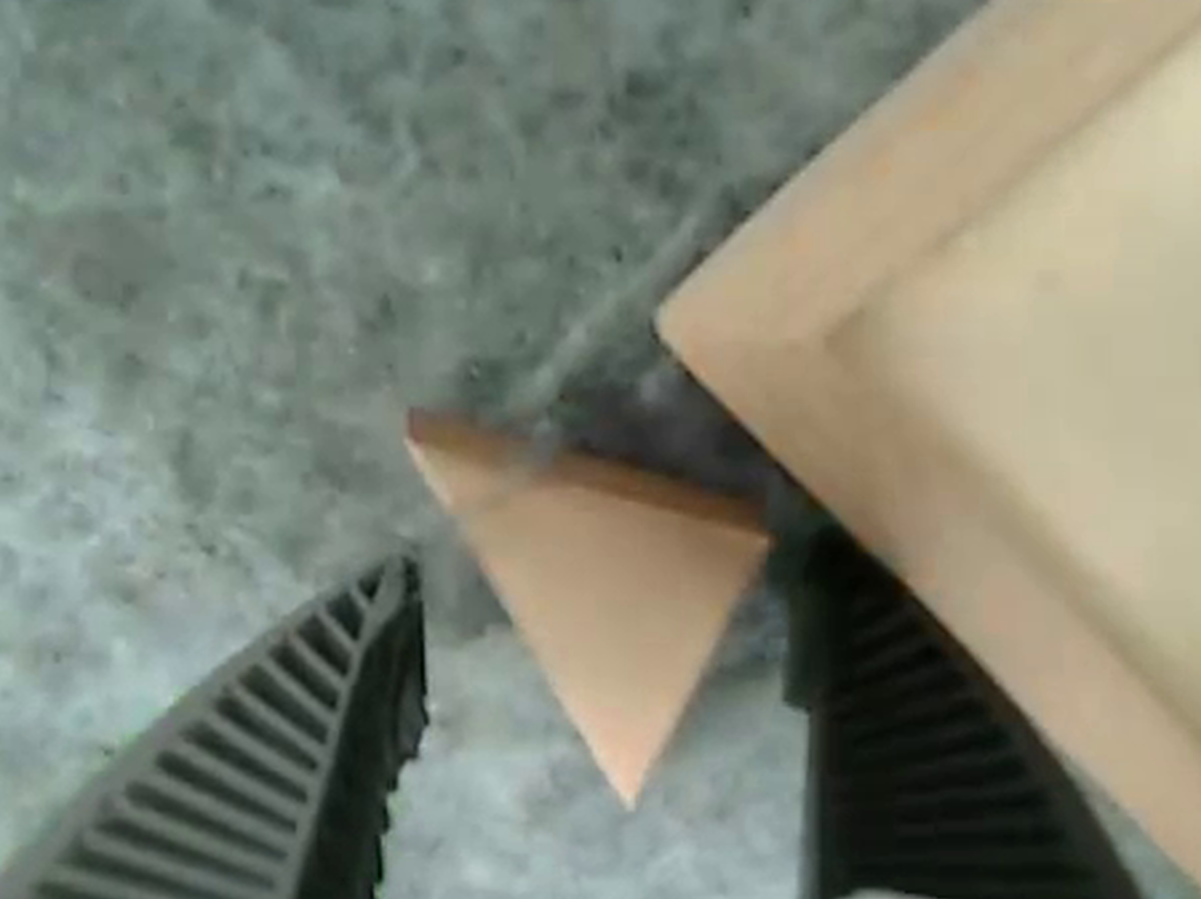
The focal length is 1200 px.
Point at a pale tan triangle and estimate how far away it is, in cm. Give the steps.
Position in the image: (593, 550)
Edge pixels: (512, 614), (710, 493)
Apparent span = sqrt((710 - 512)^2 + (614 - 493)^2) = 232 px
Real span ≈ 2.3 cm
Depth = focal length * real span / apparent span = 1200 * 2.3 / 232 = 11.9 cm
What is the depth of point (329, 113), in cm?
10.0
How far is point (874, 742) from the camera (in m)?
0.10
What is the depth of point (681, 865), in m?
0.14
